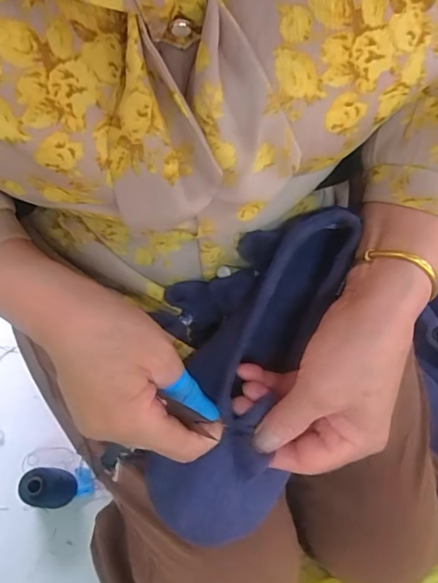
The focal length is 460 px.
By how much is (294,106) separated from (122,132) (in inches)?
3.33

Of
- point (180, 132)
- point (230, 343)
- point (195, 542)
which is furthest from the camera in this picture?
point (230, 343)

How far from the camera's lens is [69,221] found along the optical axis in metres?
0.326

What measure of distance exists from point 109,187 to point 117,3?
0.280 feet

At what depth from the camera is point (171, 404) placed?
269 mm

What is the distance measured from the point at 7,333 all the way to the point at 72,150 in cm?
72.6

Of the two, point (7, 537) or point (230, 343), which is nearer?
point (230, 343)

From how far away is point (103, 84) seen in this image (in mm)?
214

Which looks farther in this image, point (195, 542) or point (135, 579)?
point (135, 579)

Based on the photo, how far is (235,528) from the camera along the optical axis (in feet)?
0.944

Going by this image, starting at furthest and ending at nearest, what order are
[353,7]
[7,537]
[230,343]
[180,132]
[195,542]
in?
[7,537] → [230,343] → [195,542] → [180,132] → [353,7]

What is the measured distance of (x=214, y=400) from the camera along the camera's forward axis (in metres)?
0.300

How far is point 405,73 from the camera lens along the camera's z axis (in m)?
0.226

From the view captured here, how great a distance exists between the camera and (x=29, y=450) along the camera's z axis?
76.7 cm

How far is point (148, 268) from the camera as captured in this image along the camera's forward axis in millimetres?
339

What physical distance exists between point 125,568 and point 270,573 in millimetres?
122

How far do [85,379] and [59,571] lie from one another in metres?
0.611

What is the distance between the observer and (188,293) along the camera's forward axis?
1.161 feet

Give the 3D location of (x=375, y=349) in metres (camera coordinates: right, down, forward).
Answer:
(0.087, 0.033, 0.254)

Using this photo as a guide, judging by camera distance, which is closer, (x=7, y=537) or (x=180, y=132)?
(x=180, y=132)

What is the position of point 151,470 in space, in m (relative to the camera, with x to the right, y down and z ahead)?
(-0.043, 0.115, 0.292)

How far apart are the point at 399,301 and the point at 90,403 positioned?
7.18 inches

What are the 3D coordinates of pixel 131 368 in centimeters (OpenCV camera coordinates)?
(-4.8, 4.3, 25.1)
